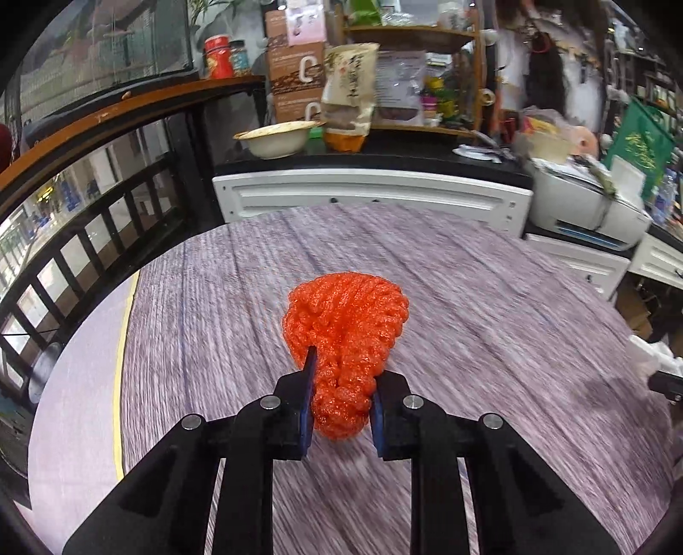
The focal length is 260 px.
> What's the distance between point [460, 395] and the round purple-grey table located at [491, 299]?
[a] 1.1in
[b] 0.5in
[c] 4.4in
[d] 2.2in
[c]
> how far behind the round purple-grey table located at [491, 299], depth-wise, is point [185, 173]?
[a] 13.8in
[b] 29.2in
[b]
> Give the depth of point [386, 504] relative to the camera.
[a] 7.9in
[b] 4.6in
[b]
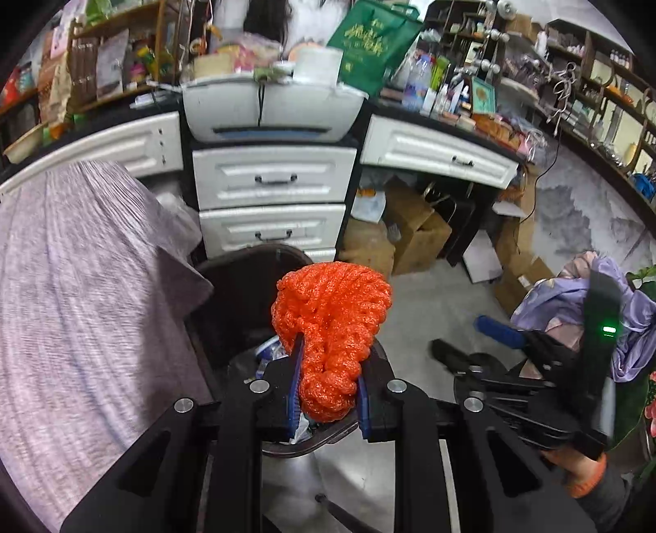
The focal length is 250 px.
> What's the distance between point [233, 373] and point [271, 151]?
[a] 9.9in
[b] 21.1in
[b]
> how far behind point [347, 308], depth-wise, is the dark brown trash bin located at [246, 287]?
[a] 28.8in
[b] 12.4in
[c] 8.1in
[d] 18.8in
[b]
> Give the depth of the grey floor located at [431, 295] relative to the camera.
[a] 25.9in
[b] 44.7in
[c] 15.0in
[b]
